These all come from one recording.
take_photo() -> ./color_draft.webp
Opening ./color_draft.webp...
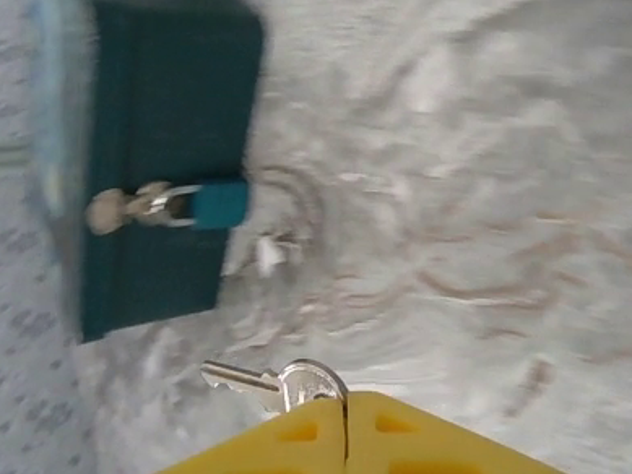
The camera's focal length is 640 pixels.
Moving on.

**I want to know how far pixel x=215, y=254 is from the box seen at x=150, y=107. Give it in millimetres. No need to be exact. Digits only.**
95

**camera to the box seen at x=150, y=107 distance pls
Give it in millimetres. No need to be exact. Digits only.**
255

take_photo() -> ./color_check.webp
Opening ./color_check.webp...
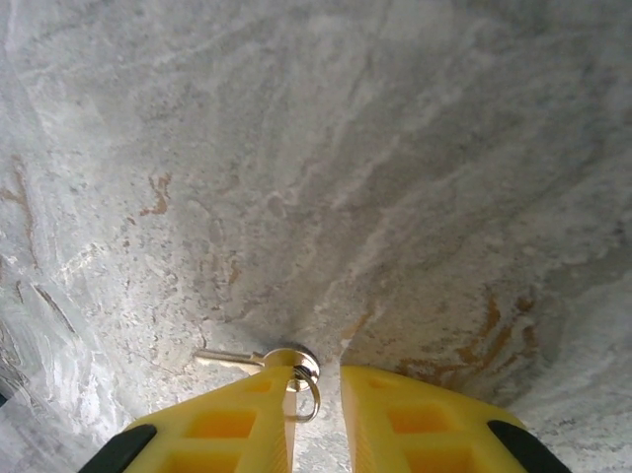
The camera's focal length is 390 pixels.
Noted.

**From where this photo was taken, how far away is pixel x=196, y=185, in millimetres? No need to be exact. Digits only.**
71

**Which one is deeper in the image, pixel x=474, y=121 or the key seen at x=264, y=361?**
key seen at x=264, y=361

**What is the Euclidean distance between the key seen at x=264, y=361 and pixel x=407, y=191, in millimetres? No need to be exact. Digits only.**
62

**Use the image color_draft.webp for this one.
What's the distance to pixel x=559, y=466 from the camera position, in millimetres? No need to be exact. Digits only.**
168

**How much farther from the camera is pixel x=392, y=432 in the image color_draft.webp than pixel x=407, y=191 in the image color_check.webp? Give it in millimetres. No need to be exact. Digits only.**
27

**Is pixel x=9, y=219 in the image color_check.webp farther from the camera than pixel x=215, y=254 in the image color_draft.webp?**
no

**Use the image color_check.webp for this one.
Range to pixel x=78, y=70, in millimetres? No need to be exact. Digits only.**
65

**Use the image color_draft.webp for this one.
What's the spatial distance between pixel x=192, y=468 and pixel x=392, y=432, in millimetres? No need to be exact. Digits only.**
25

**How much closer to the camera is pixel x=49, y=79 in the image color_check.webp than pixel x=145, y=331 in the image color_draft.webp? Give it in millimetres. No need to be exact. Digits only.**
413

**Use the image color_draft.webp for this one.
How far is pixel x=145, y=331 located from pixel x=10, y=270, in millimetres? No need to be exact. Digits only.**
437

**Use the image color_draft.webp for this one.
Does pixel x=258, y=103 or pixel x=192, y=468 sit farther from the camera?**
pixel x=258, y=103

